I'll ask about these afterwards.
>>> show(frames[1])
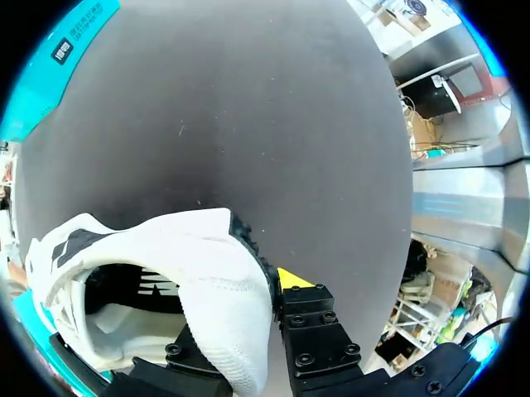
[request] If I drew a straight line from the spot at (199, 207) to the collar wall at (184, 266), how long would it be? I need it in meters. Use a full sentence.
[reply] The spot at (199, 207) and the collar wall at (184, 266) sit about 0.104 m from each other.
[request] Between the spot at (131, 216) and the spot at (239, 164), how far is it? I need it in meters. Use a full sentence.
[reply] The spot at (239, 164) and the spot at (131, 216) sit about 0.132 m from each other.
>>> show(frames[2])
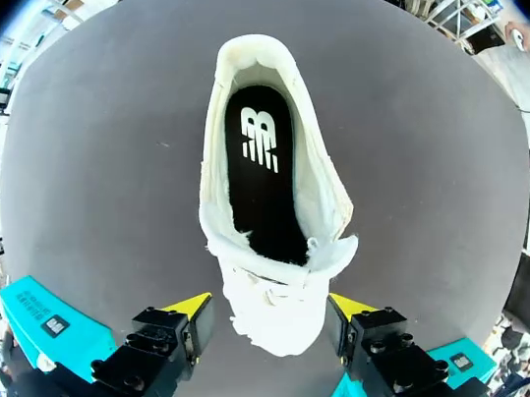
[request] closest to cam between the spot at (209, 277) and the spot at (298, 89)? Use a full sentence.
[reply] Between the spot at (209, 277) and the spot at (298, 89), the one more in the foreground is the spot at (298, 89).
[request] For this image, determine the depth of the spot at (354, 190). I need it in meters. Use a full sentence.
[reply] Along the camera's viewing axis, the spot at (354, 190) is 0.215 m out.
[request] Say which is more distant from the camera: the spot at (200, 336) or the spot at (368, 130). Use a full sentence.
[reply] Of the pair the spot at (200, 336) and the spot at (368, 130), the one farther out is the spot at (368, 130).
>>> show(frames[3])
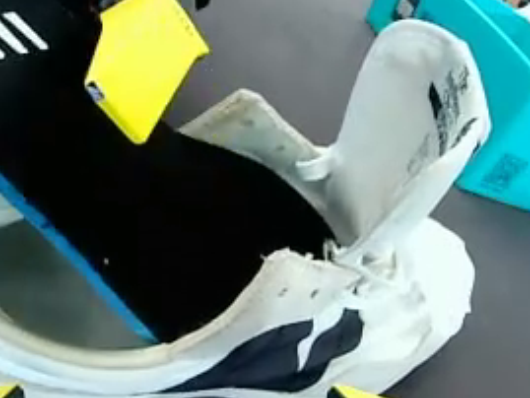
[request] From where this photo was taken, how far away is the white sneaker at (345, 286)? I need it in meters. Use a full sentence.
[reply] The distance between the lens and the white sneaker at (345, 286) is 0.139 m.
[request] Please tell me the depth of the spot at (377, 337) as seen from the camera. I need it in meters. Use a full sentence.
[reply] From the look of it, the spot at (377, 337) is 0.179 m from the camera.
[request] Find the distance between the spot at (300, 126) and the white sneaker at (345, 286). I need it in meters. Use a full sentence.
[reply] A string stretched from the spot at (300, 126) to the white sneaker at (345, 286) would measure 0.233 m.
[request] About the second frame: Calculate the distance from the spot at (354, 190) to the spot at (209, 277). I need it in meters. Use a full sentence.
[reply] Going straight from the spot at (354, 190) to the spot at (209, 277) covers 0.193 m.
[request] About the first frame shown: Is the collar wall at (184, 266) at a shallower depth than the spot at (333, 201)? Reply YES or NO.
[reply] YES.
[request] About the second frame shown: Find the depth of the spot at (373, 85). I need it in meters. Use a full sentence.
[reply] From the look of it, the spot at (373, 85) is 0.207 m from the camera.
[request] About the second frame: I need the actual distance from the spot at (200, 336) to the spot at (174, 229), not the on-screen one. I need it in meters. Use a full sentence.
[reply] The distance separating the spot at (200, 336) and the spot at (174, 229) is roughly 0.163 m.
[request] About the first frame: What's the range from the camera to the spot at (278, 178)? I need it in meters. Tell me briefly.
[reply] The scene depth at the spot at (278, 178) is 0.177 m.
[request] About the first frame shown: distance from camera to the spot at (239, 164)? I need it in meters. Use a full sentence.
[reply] The z-distance from the camera to the spot at (239, 164) is 0.169 m.
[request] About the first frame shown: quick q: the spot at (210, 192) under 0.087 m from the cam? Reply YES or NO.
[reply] NO.
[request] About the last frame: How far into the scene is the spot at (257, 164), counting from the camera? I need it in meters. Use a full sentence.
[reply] The camera sees the spot at (257, 164) at a depth of 0.155 m.
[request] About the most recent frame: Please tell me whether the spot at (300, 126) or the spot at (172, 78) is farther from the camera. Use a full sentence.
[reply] Between the spot at (172, 78) and the spot at (300, 126), the one that lies farther from the camera is the spot at (300, 126).
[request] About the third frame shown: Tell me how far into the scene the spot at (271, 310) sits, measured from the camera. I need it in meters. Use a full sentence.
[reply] The spot at (271, 310) appears at a camera distance of 0.121 m.
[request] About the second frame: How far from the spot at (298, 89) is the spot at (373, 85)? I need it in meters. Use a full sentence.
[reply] In the real scene, the spot at (373, 85) and the spot at (298, 89) are separated by 0.162 m, point to point.
